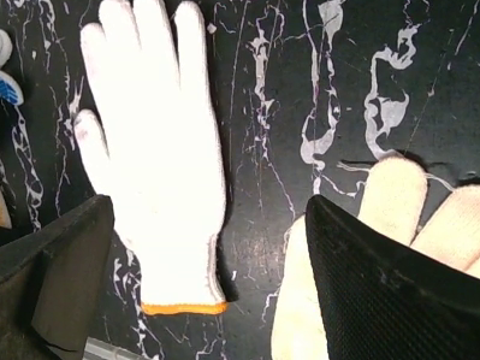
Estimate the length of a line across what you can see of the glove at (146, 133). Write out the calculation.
Actual span ≈ 22.6 cm
Edges: (129, 4), (171, 313)
Span in pixels = sqrt((171 - 129)^2 + (313 - 4)^2) = 312 px
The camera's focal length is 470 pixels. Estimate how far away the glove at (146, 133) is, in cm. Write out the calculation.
Distance from the camera = focal length * actual span / span in pixels = 470 * 22.6 / 312 = 34.0 cm
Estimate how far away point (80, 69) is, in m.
0.379
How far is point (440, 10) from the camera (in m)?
0.228
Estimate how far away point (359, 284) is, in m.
0.097
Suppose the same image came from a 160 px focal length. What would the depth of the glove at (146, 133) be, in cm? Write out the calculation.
Distance from the camera = focal length * actual span / span in pixels = 160 * 22.6 / 312 = 11.6 cm
